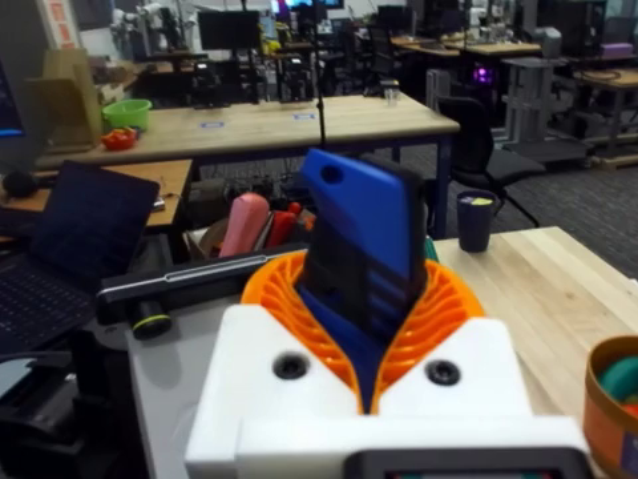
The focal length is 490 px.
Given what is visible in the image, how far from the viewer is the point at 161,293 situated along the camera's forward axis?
270 mm

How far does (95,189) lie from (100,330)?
0.80 m

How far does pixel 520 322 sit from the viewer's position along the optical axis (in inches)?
27.50

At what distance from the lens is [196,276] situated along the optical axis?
280 mm

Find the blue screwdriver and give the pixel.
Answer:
(362, 246)

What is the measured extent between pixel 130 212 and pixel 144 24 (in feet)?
12.53

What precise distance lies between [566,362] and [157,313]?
555 mm

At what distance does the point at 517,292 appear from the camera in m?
0.77

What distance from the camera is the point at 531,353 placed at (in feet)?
2.09

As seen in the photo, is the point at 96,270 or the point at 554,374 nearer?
the point at 554,374

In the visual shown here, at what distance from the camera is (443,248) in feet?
3.00

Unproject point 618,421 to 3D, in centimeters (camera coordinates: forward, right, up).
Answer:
(44.3, 28.5, -17.3)

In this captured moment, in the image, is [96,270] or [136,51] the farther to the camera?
[136,51]

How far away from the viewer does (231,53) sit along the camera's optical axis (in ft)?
12.22

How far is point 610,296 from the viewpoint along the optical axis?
0.74m

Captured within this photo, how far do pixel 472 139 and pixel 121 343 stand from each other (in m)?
2.59

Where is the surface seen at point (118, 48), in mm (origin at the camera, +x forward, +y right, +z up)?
(4177, -1663, 1598)

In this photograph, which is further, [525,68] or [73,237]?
[525,68]
